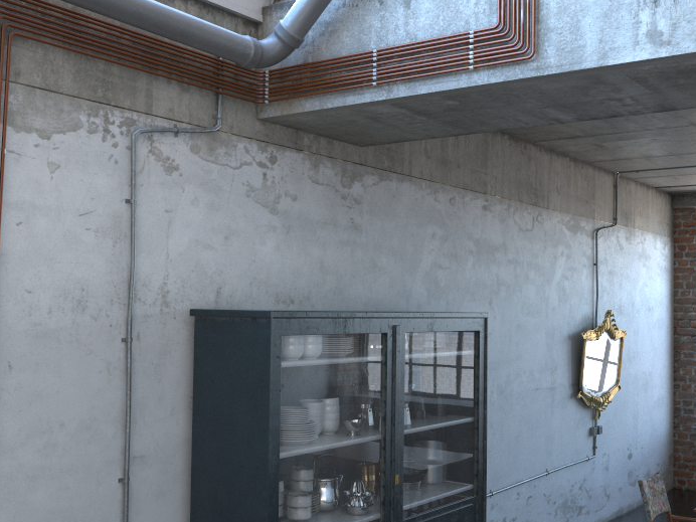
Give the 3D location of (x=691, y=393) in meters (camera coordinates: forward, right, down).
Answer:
(11.80, 4.49, 1.74)

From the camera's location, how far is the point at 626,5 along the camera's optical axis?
4.02 metres

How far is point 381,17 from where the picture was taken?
4789mm

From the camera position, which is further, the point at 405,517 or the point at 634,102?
the point at 405,517

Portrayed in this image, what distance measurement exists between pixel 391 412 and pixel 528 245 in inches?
137

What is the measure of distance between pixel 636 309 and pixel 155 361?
24.9 ft

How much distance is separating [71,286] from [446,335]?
2646mm

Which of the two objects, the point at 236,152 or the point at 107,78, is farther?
the point at 236,152

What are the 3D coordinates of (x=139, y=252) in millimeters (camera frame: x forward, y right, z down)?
(4536, -1069, -41)

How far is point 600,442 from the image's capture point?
977 centimetres

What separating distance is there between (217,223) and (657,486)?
14.6 feet

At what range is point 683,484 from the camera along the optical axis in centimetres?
1179

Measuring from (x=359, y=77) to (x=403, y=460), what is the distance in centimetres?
233

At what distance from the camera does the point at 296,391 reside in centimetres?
465

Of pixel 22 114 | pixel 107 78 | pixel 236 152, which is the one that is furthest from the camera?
pixel 236 152

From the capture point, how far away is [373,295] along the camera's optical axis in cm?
625

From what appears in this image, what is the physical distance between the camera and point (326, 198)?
5.83 metres

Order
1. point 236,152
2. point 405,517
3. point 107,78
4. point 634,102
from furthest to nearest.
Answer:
point 405,517, point 236,152, point 634,102, point 107,78

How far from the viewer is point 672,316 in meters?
11.9

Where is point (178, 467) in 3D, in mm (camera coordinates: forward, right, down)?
(4727, -906, 1102)

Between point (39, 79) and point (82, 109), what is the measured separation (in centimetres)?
26

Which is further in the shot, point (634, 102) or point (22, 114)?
point (634, 102)

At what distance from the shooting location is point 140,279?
4.54m
